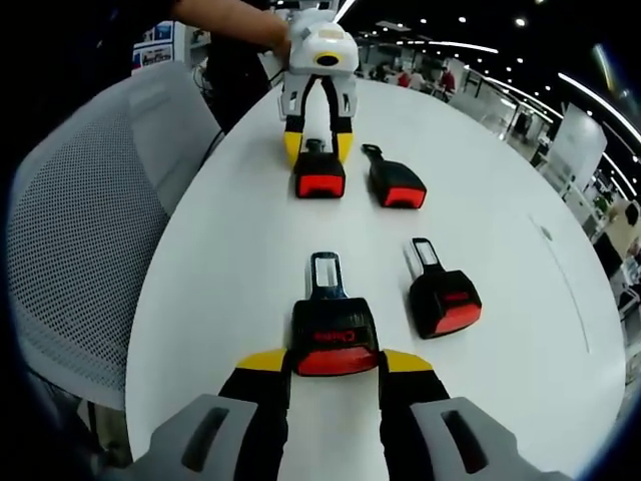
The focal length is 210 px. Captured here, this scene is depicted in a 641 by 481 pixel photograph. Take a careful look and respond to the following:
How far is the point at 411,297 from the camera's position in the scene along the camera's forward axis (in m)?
0.155

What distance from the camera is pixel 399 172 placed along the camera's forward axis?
0.721 feet

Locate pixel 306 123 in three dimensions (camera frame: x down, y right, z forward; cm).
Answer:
(-25.4, -4.2, 37.8)

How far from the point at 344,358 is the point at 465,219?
0.765 ft

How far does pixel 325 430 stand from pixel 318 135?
1.292ft

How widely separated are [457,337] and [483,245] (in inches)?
5.22

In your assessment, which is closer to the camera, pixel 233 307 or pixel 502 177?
pixel 233 307

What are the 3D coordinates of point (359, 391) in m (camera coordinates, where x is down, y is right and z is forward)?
(0.092, 0.020, 0.114)

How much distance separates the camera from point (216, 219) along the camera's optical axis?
0.635ft

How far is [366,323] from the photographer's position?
0.116 m

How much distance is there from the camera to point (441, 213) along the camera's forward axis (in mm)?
232

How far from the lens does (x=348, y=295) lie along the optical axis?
6.17 inches

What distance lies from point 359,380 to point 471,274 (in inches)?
5.98

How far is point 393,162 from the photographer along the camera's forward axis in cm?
24.2

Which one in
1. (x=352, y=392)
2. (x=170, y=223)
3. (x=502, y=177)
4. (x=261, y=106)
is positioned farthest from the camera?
(x=261, y=106)

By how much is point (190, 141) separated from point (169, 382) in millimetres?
346

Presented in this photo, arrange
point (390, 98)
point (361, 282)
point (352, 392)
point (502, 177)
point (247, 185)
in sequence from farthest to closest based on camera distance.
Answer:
point (390, 98) → point (502, 177) → point (247, 185) → point (361, 282) → point (352, 392)

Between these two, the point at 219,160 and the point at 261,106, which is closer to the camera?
the point at 219,160

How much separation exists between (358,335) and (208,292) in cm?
11.7

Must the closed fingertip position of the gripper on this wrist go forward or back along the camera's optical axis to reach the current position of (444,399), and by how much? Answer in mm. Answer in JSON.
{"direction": "back", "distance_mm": 69}

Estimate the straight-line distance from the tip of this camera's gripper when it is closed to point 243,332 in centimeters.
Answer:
6.3

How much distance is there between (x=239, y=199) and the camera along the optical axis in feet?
0.703

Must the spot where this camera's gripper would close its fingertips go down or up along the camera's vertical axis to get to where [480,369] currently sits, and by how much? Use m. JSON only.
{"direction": "down", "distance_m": 0.038}

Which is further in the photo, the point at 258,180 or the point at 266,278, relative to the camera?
the point at 258,180

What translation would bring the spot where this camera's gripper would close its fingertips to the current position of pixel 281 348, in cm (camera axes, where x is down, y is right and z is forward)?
(0.4, -3.4, 0.3)

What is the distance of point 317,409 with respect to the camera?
105mm

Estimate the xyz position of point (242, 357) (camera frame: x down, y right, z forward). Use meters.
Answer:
(0.072, -0.056, 0.120)
